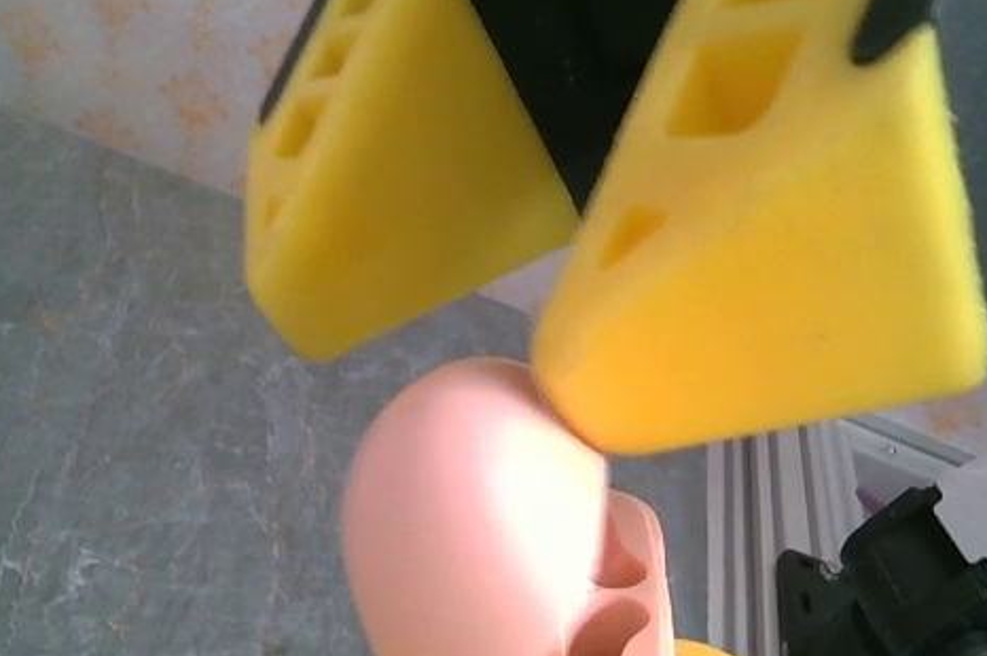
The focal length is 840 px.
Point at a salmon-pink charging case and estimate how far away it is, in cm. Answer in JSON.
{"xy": [507, 576], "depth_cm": 6.2}
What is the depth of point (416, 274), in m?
0.126
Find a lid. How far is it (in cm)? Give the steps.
Pixel: (475, 492)
Edges: (388, 408), (552, 653)
Apparent size = √((552 − 388)² + (653 − 408)²) = 295 px
Real size ≈ 2.4 cm
Depth = focal length × real size / apparent size = 840 × 2.4 / 295 = 6.8 cm
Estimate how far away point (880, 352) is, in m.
0.073
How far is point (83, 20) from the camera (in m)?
0.667
